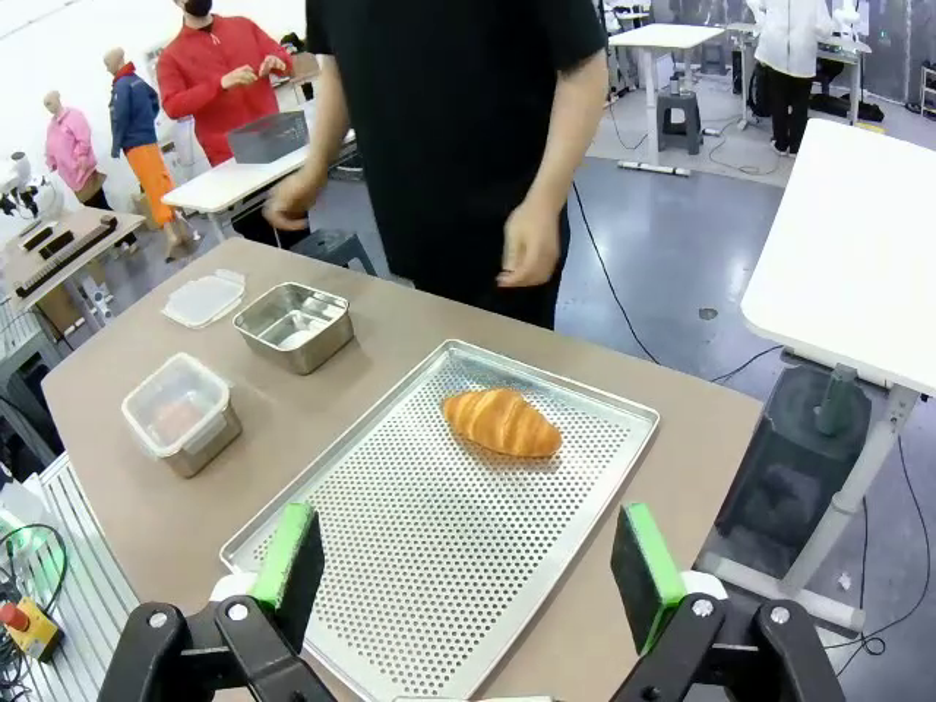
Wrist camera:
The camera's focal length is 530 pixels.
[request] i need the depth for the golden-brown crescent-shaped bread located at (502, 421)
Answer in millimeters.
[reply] 540 millimeters.
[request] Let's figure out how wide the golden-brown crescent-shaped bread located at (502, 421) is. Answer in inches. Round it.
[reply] 3 inches.
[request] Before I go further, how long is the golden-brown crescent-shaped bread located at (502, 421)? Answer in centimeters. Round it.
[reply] 13 centimeters.
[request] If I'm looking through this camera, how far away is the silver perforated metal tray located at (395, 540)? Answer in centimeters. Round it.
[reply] 50 centimeters.
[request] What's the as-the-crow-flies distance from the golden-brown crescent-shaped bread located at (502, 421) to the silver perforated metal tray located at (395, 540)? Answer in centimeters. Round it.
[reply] 16 centimeters.
